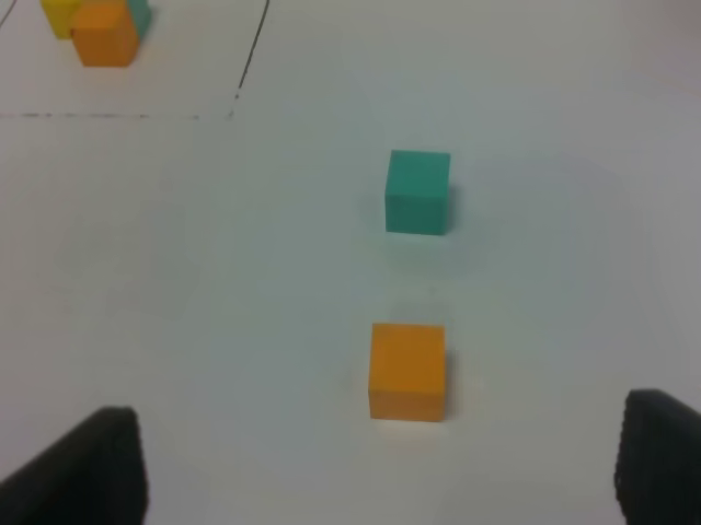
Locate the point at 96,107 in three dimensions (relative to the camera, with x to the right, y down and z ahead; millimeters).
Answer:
(-208, -127, 548)

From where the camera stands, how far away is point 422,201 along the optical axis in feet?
1.42

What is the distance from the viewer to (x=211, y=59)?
58.6 cm

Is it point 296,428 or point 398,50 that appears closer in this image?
point 296,428

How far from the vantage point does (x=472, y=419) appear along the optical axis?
37.2 cm

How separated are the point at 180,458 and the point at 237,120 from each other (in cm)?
28.0

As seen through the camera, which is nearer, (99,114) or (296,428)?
(296,428)

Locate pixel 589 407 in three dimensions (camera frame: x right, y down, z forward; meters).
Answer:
(0.132, 0.080, 0.375)

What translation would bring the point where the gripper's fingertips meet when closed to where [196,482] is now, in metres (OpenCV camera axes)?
(-0.085, 0.087, 0.236)

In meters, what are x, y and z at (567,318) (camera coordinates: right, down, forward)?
(0.132, 0.034, 0.410)

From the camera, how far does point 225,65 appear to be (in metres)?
0.58

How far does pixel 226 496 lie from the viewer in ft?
1.16

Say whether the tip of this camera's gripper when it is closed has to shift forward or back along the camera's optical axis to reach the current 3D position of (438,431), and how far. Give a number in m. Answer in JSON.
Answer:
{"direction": "forward", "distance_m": 0.249}

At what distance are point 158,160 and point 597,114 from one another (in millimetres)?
341

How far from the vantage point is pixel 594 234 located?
451 mm

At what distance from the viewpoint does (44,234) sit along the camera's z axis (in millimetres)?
465

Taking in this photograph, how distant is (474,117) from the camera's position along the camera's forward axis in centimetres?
52.9

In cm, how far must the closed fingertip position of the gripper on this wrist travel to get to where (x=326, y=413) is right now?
26.5

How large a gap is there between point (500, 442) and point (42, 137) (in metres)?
0.41

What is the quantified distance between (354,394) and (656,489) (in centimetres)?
28.6

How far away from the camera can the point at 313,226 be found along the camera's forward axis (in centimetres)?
46.6

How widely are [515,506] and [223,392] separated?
0.17 m

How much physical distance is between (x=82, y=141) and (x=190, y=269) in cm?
16.2

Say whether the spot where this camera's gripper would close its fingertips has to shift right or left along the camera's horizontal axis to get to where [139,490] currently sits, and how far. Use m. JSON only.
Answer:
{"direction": "left", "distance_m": 0.040}
